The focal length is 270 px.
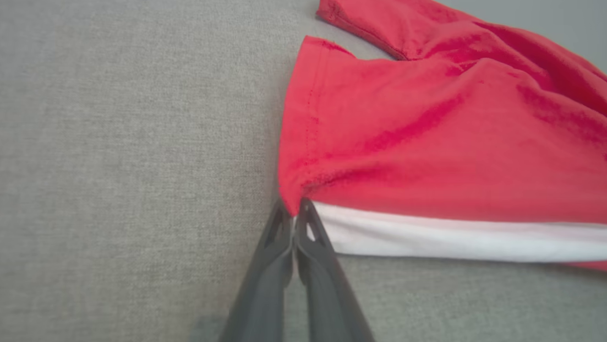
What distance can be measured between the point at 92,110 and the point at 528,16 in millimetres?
809

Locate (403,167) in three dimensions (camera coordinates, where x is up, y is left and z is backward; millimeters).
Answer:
(2, -50, -138)

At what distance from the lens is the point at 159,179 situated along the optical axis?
4.68 inches

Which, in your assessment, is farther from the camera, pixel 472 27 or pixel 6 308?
pixel 472 27

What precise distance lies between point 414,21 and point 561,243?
0.181 metres

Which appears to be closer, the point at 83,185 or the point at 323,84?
the point at 83,185

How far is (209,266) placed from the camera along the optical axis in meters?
0.108

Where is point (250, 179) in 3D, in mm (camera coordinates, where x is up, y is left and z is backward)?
(-4, 26, -130)

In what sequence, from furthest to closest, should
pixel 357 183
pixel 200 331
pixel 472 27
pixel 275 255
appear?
pixel 472 27
pixel 357 183
pixel 200 331
pixel 275 255

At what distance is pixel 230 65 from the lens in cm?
16.6

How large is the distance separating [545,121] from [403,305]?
0.589 feet

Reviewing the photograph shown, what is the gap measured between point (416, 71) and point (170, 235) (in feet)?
0.567

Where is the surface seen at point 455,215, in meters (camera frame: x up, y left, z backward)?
(-0.022, -0.073, -0.133)

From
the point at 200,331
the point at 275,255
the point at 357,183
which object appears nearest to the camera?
the point at 275,255

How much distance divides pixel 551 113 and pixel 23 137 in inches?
12.64

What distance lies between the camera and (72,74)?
134 millimetres

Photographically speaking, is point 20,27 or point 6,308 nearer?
point 6,308

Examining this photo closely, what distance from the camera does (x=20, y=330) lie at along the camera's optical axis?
0.272 feet

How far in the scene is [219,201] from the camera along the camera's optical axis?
0.121 metres

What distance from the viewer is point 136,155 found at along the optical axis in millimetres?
121

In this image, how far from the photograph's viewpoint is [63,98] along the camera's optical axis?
0.126 m

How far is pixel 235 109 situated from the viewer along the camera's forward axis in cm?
14.9

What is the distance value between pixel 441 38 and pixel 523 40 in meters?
0.080
